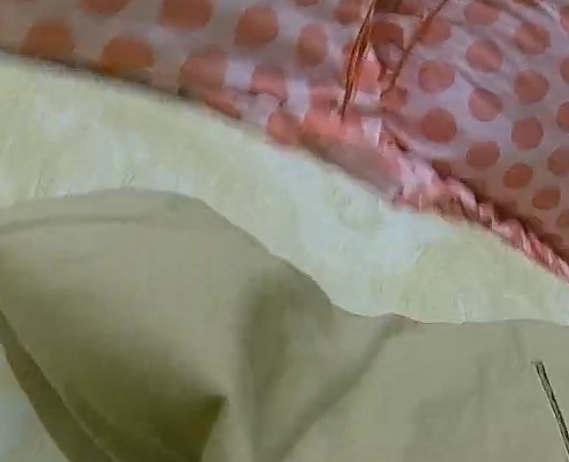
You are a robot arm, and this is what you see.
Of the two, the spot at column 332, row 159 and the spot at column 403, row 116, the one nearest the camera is the spot at column 332, row 159.
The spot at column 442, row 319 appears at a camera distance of 29.5 cm.
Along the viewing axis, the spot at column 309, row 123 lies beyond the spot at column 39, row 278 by 20.6 cm.
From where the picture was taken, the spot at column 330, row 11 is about 33.3 cm away.
